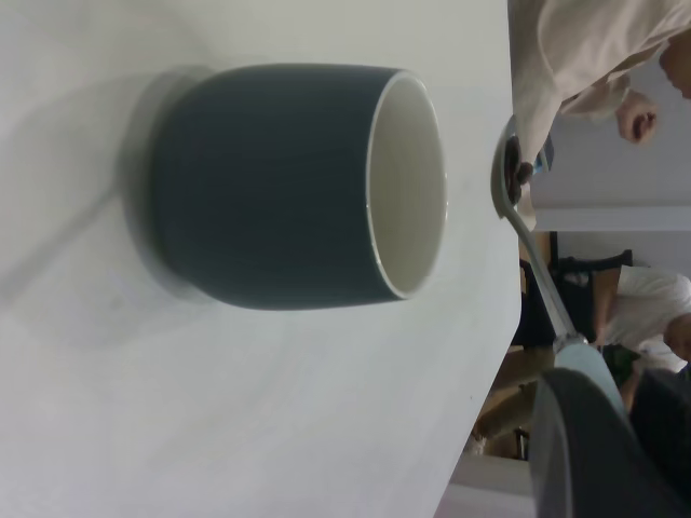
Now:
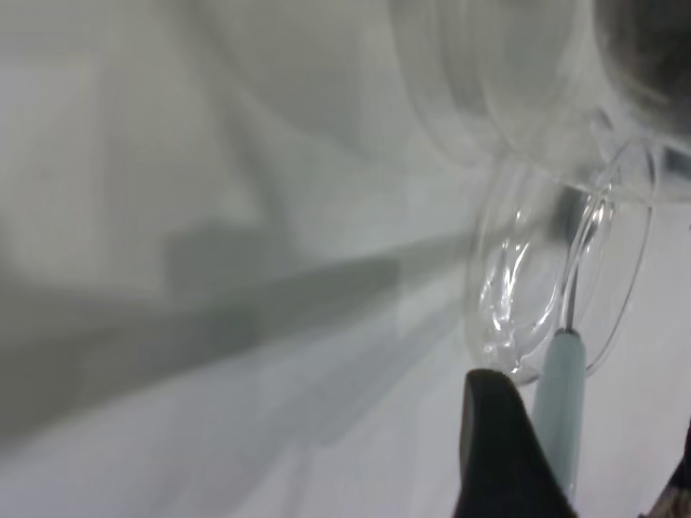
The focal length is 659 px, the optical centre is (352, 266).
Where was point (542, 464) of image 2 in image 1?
on the gripper
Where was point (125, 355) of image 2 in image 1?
out of view
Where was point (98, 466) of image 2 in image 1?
out of view
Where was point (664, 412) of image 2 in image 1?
[395, 425]
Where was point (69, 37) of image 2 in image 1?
out of view
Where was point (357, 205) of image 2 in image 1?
out of view
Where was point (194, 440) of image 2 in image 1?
out of view
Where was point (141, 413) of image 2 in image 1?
out of view
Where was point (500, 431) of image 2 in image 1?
on the gripper
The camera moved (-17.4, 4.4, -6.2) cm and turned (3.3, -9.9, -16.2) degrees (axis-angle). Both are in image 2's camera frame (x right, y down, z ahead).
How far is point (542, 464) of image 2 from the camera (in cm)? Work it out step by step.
Same point in image 1: it moves with the camera, so can't triangulate
Estimated depth ≈ 8.9 cm
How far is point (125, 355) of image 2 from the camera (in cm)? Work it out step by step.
Same point in image 1: out of view, so can't triangulate
Estimated depth ≈ 10.9 cm
